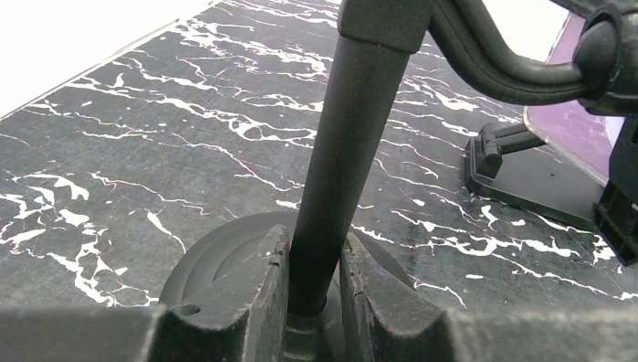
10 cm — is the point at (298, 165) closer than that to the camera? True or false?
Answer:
false
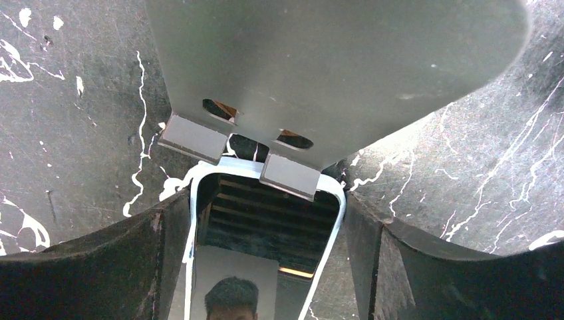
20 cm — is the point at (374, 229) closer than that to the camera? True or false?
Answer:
true
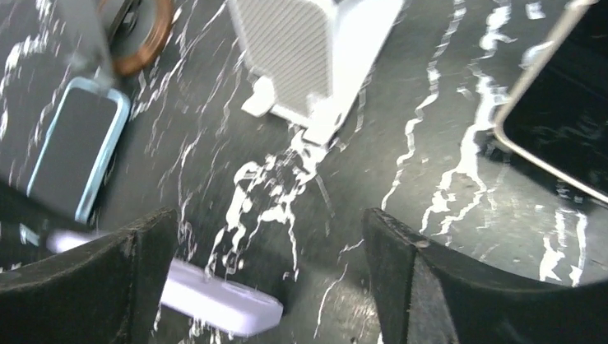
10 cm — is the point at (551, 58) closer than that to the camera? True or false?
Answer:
false
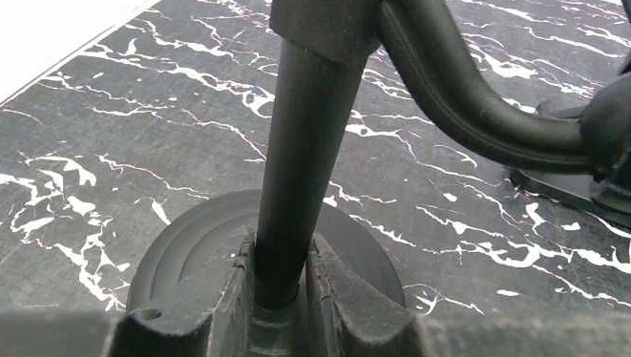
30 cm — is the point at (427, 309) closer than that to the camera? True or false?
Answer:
true
